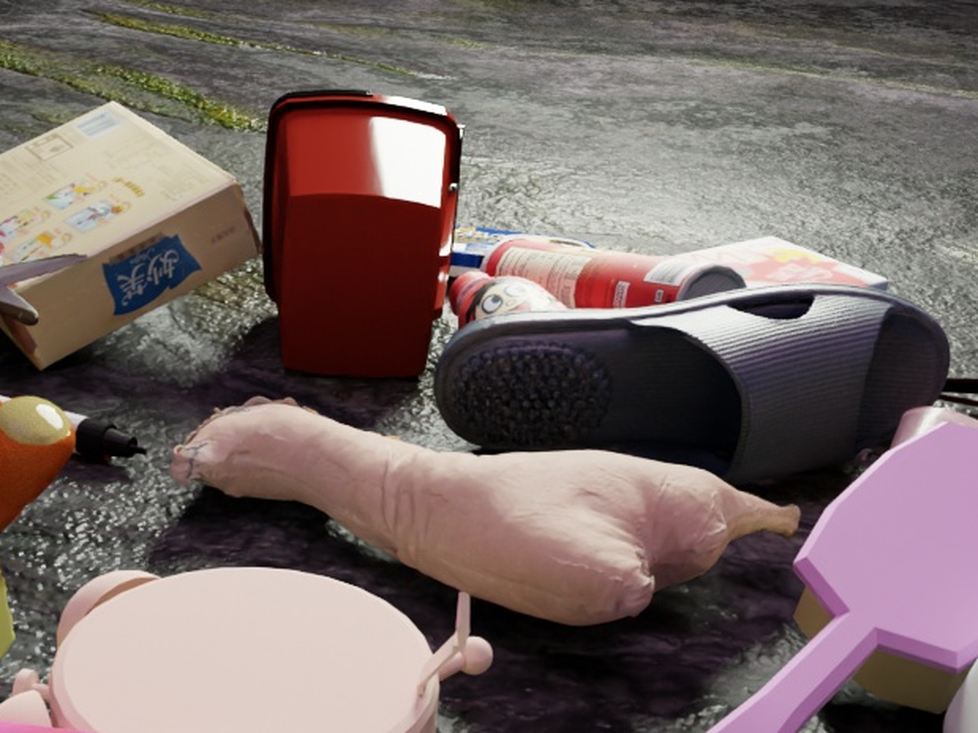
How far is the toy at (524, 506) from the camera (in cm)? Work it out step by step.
Edge pixels: (191, 435), (786, 534)
True span across the view ≈ 28.0 cm
Apparent span = √((786 − 191)² + (534 − 435)²) = 603 px
Focal length ≈ 1450 px
Distance = focal length × true span / apparent span = 1450 × 28.0 / 603 = 67.3 cm
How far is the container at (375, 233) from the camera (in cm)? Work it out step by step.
Edge pixels: (362, 91), (362, 377)
True span across the view ≈ 17.5 cm
Apparent span = 377 − 91 = 286 px
Distance = focal length × true span / apparent span = 1450 × 17.5 / 286 = 88.7 cm
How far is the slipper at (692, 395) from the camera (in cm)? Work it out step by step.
Edge pixels: (441, 417), (948, 365)
True span across the view ≈ 25.7 cm
Apparent span = √((948 − 441)² + (417 − 365)²) = 510 px
Distance = focal length × true span / apparent span = 1450 × 25.7 / 510 = 73.1 cm
